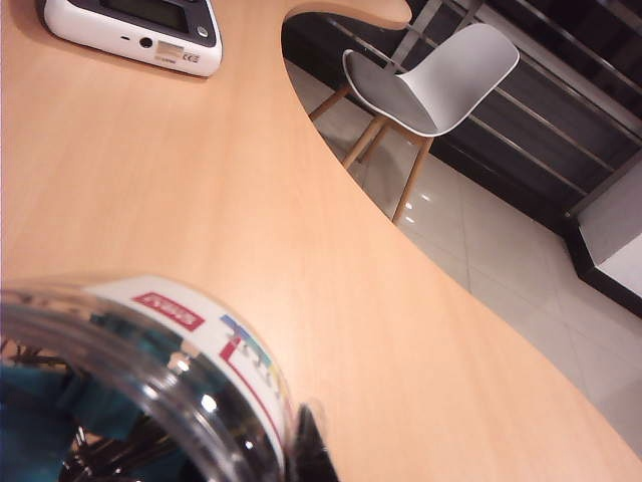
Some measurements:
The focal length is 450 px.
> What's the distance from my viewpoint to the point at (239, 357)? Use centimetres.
Approximately 10.4 centimetres.
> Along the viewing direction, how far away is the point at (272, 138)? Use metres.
Somewhere near 0.514 metres.
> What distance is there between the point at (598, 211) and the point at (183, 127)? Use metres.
Around 3.108 metres.
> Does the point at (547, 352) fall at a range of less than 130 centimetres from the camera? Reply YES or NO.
NO
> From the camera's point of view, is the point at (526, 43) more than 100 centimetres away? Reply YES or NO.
YES
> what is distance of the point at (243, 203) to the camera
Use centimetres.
That's 41.1 centimetres.
